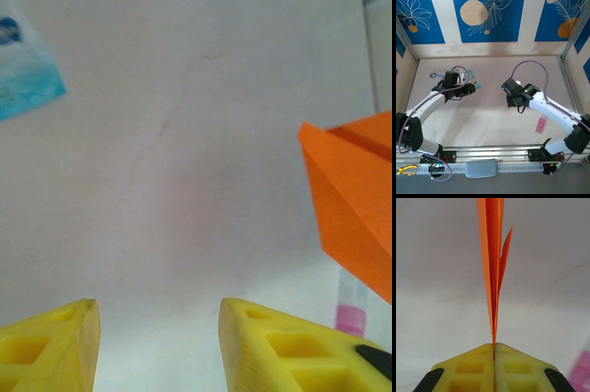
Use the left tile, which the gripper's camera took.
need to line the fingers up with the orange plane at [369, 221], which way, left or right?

Right

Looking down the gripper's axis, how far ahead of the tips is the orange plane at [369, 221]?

5.6 inches

